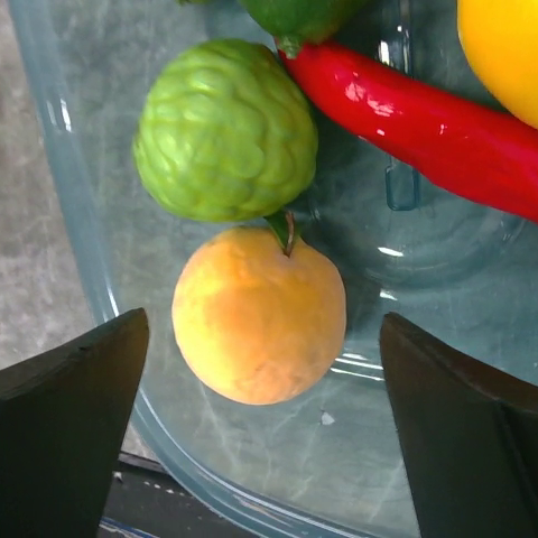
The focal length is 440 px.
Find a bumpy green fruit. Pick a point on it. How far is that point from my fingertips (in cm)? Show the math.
Where the fingertips would meet: at (260, 321), depth ≈ 14.9 cm
Bumpy green fruit: at (226, 130), depth ≈ 15.2 cm
Forward = object depth - fingertip depth = 15.2 - 14.9 = 0.3 cm
Right of the fingertips ≈ -1.2 cm
Down from the fingertips ≈ -6.5 cm
Straight-line distance = √(forward² + right² + down²) = √(0.3² + (-1.2)² + (-6.5)²) = 6.6 cm
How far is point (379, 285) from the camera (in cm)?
21.7
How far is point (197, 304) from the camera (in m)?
0.176
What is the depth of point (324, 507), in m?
0.282
